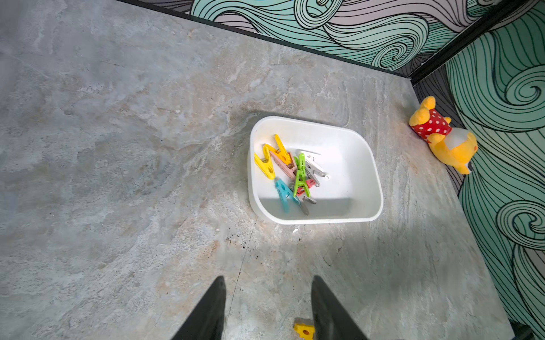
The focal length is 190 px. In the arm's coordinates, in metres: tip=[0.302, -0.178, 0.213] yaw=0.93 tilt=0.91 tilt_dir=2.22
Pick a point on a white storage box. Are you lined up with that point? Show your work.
White storage box: pixel (347, 164)
Going straight down, the gripper lands at: (220, 266)
Offset right in the image ≈ 0.256 m
Offset up in the image ≈ 0.189 m
Image right, in the arm's axes = (cos(yaw), sin(yaw)) = (cos(0.93), sin(0.93)) = (0.598, 0.802)
Image up, in the arm's axes = (-sin(yaw), cos(yaw)) = (-0.802, 0.598)
Move = offset right · image right + offset up · image up = 0.256 · (0.598, 0.802) + 0.189 · (-0.802, 0.598) = (0.002, 0.318) m
New position = tip + move = (0.302, -0.178) + (0.002, 0.318) = (0.304, 0.140) m
Length of the move = √(0.002² + 0.318²) = 0.318 m
Lined up (within 0.02 m)? 0.318 ≥ 0.02, so no
